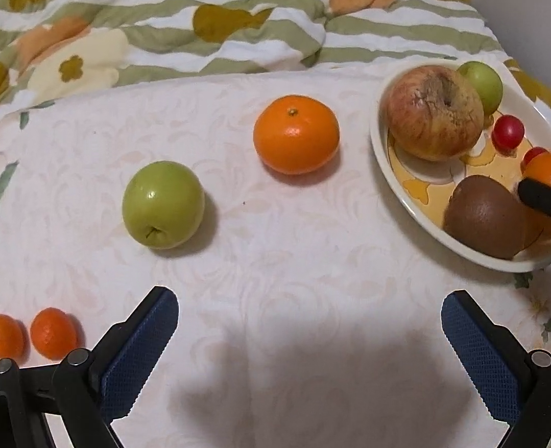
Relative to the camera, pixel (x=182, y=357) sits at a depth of 17.8cm.
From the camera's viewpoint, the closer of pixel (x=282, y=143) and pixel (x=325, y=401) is pixel (x=325, y=401).
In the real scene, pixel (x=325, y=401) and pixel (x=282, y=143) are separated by 16.1cm, point to point.
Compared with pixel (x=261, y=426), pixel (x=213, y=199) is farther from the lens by 6.0cm.
